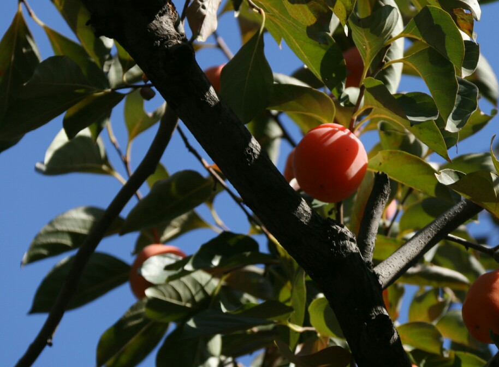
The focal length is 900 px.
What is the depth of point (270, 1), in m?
0.731
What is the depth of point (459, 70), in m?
0.679
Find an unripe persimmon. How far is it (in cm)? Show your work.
Location: (330, 163)
Edges: (327, 202), (332, 123)
Apparent span = √((332 - 327)² + (202 - 123)²) = 79 px
Physical span ≈ 6.5 cm
Depth = focal length · physical span / apparent span = 900 · 6.5 / 79 = 74.1 cm
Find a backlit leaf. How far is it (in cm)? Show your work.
Location: (66, 232)
Edges: (22, 256), (119, 217)
Apparent span = √((119 - 22)² + (256 - 217)²) = 105 px
Physical span ≈ 11.5 cm
Depth = focal length · physical span / apparent span = 900 · 11.5 / 105 = 98.6 cm
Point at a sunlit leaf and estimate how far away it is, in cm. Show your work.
Location: (247, 80)
Edges: (243, 122), (260, 29)
Apparent span = √((260 - 243)² + (122 - 29)²) = 95 px
Physical span ≈ 7.9 cm
Depth = focal length · physical span / apparent span = 900 · 7.9 / 95 = 74.8 cm
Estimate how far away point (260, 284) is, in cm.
95.3
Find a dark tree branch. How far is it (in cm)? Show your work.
Location: (425, 241)
Edges: (379, 278), (474, 203)
Apparent span = √((474 - 379)² + (278 - 203)²) = 121 px
Physical span ≈ 9.4 cm
Depth = focal length · physical span / apparent span = 900 · 9.4 / 121 = 69.9 cm
